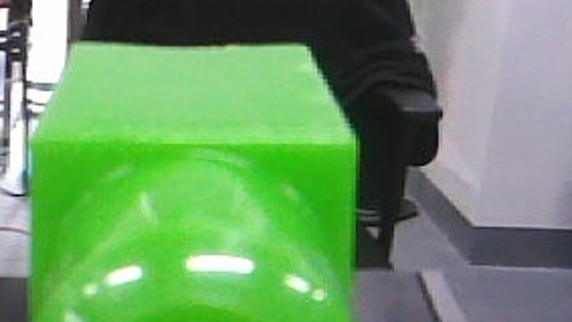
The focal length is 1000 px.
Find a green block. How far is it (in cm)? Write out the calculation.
Position in the image: (193, 140)
Edges: (29, 312), (352, 312)
Size in pixels = 352 - 29 = 323 px
True size ≈ 2.8 cm
Depth = focal length × true size / size in pixels = 1000 × 2.8 / 323 = 8.7 cm
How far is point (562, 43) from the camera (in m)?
2.552
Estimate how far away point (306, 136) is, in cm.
9.5
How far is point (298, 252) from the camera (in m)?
0.084
